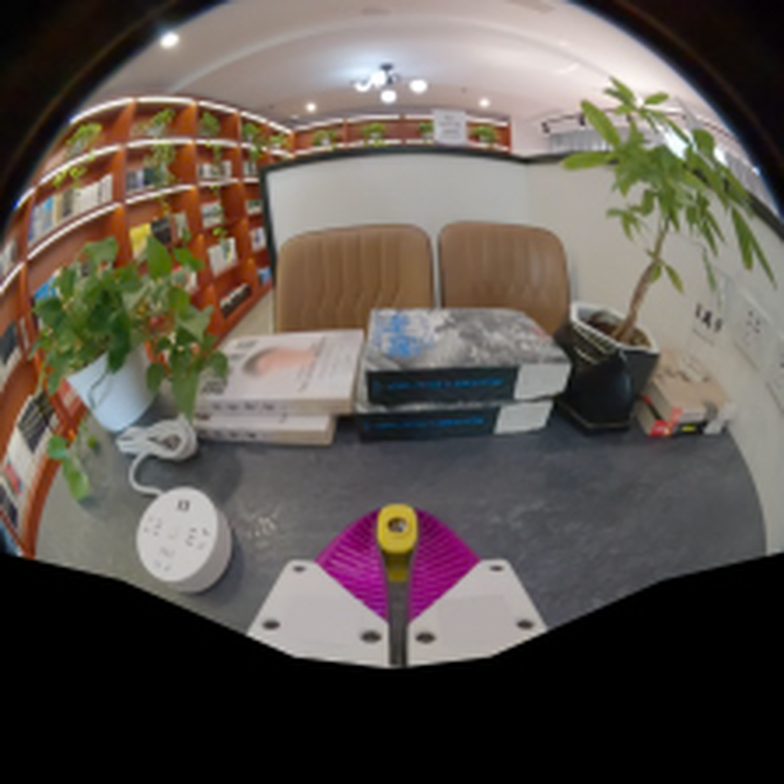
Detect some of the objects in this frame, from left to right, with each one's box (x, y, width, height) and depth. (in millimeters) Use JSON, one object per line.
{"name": "white round power strip", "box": [136, 486, 95, 106], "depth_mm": 186}
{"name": "white book", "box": [192, 413, 144, 31], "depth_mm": 309}
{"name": "white book", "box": [196, 329, 168, 87], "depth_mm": 342}
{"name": "brown leather chair", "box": [273, 224, 161, 108], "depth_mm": 739}
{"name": "green plant", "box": [312, 130, 28, 17], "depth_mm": 3251}
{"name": "green plant", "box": [360, 122, 25, 22], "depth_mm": 3239}
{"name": "brown leather chair", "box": [438, 220, 132, 116], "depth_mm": 806}
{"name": "black plant pot", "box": [556, 301, 102, 129], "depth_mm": 268}

